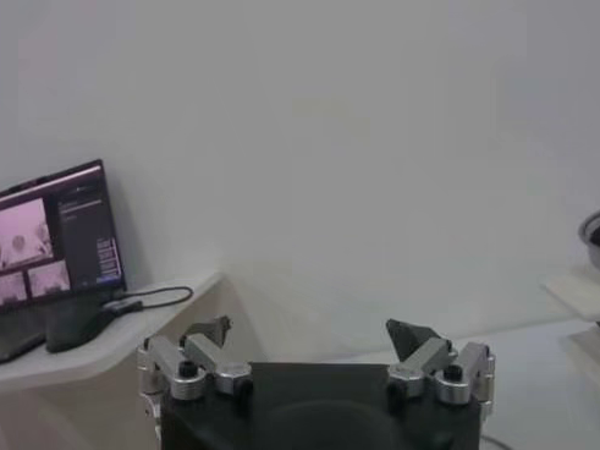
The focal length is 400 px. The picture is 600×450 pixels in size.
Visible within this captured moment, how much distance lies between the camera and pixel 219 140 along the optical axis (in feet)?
2.327

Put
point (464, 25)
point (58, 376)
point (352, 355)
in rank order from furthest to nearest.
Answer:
point (352, 355)
point (464, 25)
point (58, 376)

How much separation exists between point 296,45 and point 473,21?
27.4 centimetres

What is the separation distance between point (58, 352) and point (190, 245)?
0.990 ft

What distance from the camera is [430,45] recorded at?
624 mm

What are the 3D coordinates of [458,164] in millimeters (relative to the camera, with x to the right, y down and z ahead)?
(252, -96, 641)

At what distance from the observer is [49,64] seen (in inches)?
29.65

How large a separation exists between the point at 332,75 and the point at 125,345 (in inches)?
19.77

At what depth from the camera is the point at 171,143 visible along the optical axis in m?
0.728

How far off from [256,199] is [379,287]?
0.865 feet

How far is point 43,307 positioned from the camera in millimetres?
746

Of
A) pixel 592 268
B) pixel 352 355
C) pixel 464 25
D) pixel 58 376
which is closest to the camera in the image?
pixel 592 268

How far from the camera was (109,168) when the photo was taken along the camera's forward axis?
759mm

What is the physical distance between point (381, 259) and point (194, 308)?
363mm

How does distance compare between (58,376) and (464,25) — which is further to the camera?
(464,25)

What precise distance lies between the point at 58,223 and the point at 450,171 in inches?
28.59

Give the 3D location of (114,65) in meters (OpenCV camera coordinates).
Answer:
(-0.341, -0.292, 0.728)

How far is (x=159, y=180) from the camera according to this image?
0.742 m

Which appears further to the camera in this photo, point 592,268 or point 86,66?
point 86,66

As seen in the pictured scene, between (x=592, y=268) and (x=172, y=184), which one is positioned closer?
(x=592, y=268)

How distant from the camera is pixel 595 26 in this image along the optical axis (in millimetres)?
577

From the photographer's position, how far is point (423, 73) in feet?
2.073

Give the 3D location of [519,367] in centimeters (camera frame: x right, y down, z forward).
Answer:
(30.1, 19.5, 55.0)
